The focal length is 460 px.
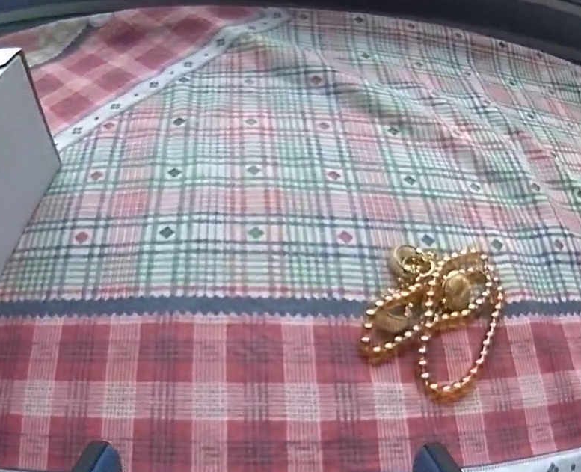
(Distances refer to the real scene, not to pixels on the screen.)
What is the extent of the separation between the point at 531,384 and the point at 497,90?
286mm

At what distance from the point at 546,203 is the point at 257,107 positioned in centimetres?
22.3

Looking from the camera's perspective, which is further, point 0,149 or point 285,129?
point 285,129

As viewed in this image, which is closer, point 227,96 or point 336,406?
point 336,406

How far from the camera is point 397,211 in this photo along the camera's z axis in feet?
0.949

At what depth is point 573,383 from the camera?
228 mm

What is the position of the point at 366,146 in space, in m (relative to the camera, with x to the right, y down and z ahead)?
(0.053, -0.065, 0.322)

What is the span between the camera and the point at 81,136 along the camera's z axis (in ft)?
1.009

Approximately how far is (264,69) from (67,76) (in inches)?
6.57

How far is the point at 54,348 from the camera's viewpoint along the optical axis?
0.213 meters

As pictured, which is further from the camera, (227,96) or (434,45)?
(434,45)

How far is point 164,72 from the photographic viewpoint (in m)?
0.354

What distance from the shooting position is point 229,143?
1.021 ft

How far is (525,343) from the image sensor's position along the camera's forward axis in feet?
0.793

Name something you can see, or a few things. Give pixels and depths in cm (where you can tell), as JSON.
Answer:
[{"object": "tangled gold chain", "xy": [428, 311]}, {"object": "plaid cloth", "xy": [268, 169], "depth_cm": 29.8}]

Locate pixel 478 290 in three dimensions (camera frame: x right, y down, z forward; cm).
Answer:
(11.2, 2.9, 25.8)

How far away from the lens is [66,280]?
23.8cm

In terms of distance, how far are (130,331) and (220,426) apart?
69 millimetres
